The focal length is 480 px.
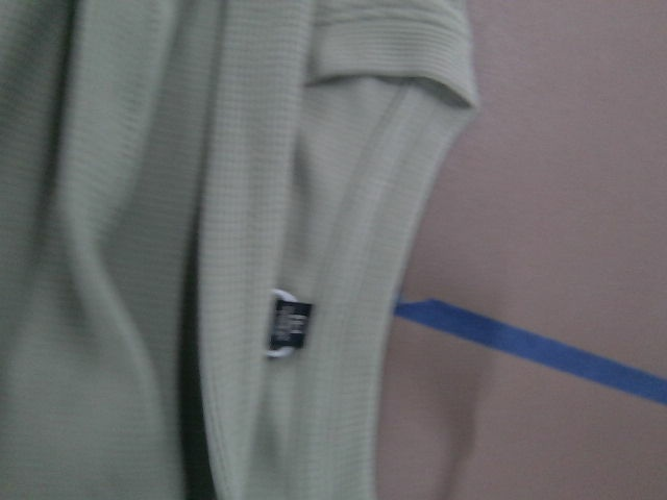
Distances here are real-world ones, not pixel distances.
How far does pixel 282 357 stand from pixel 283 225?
4.1cm

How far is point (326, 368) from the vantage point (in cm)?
15.2

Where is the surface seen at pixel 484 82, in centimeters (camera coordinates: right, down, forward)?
(5.4, -6.0, 17.5)

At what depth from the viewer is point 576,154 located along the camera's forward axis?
0.595 feet

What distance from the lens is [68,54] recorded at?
14.2cm

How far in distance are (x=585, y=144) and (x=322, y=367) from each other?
0.129m

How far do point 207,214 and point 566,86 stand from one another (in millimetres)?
140

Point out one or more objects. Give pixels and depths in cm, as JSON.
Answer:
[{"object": "dark label", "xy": [290, 323], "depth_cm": 15.0}]

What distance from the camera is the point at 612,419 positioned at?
7.14 inches

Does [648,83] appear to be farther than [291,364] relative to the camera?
Yes

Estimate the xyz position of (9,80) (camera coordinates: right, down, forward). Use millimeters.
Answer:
(-93, -48, 138)

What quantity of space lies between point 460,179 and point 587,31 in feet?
0.259

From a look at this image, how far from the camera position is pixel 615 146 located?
185 mm

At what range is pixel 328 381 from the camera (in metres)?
0.153

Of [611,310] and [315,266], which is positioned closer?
[315,266]

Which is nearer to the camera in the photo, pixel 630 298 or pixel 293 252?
pixel 293 252

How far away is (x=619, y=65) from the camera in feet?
0.611

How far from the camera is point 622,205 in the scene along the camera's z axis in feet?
0.606
